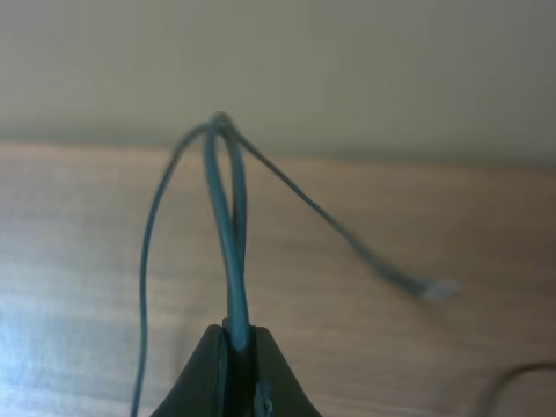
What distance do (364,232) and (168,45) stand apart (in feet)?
0.72

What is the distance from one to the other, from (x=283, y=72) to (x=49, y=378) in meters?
0.29

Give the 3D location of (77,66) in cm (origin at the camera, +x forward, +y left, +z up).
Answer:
(31.1, 17.6, 12.5)

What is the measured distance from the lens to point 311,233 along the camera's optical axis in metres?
0.31

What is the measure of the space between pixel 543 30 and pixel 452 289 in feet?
0.63

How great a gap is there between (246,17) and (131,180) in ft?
0.57

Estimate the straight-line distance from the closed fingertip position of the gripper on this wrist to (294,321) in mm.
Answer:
185

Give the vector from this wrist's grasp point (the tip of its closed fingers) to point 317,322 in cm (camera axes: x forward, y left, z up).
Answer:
(17.8, -3.8, -4.7)

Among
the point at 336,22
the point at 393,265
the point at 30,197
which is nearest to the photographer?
the point at 336,22

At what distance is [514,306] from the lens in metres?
0.29

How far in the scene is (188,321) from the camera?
0.27 metres

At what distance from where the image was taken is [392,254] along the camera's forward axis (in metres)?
0.30

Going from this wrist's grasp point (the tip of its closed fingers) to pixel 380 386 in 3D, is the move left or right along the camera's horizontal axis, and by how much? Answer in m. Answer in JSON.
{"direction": "right", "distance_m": 0.076}

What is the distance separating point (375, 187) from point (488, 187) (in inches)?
3.82

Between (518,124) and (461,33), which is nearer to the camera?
(461,33)

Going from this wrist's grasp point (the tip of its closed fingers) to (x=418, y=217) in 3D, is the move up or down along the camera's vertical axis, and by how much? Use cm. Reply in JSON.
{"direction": "up", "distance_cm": 2.7}

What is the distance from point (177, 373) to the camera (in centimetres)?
24.8

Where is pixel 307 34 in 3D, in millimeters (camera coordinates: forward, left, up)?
(282, -21, 130)

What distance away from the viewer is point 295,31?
0.28m

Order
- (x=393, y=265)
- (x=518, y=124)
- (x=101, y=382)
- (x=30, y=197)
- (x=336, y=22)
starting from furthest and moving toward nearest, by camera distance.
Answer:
1. (x=518, y=124)
2. (x=30, y=197)
3. (x=393, y=265)
4. (x=336, y=22)
5. (x=101, y=382)

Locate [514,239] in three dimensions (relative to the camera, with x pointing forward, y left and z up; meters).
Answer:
(0.317, -0.187, -0.024)

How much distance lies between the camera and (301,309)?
10.91 inches

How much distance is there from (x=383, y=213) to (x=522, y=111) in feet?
0.48

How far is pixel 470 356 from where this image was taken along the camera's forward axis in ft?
0.87

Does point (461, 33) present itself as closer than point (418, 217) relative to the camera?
Yes

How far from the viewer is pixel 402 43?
0.944ft

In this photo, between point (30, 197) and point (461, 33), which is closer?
point (461, 33)
